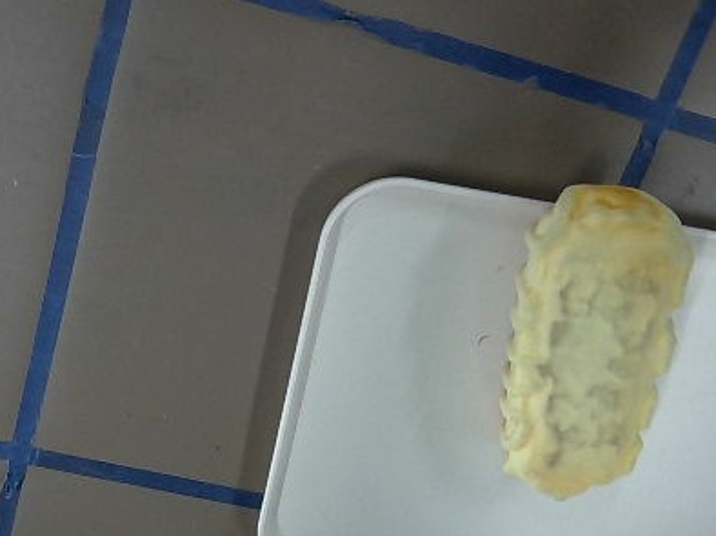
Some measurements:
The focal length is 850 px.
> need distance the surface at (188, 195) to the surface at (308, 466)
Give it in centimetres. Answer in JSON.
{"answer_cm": 15.0}
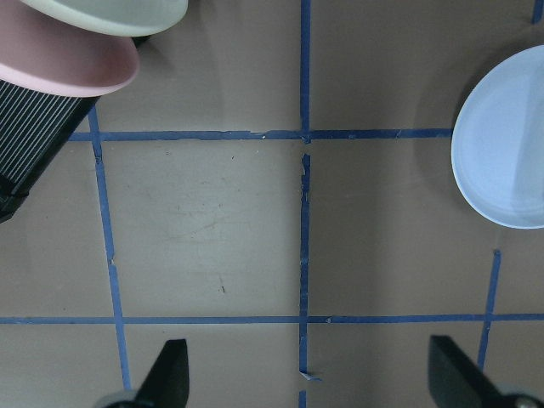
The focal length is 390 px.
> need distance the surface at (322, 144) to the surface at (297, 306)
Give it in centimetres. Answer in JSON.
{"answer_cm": 21.0}
